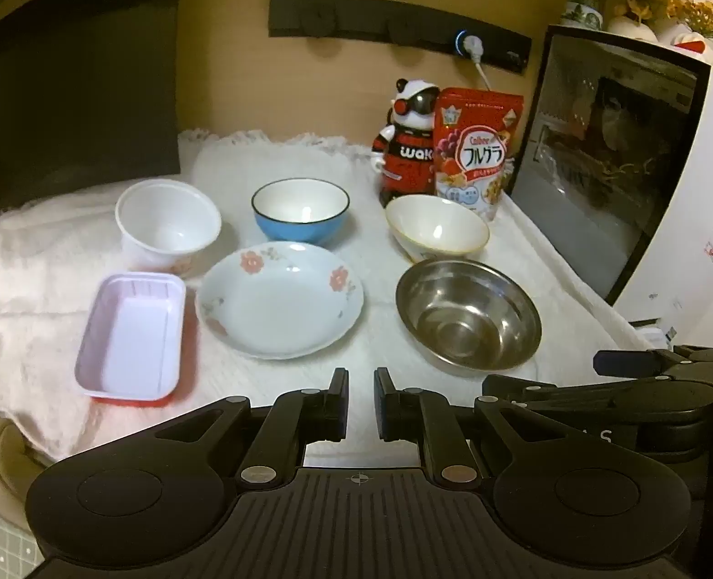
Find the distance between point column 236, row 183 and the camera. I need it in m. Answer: 0.556 metres
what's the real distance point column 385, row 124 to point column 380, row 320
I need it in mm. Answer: 417 millimetres
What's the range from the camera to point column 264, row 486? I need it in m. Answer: 0.056 metres
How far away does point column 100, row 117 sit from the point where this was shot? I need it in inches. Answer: 15.4 inches
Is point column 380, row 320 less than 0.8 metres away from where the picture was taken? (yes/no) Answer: Yes
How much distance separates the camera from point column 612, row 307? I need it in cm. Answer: 39.0 centimetres
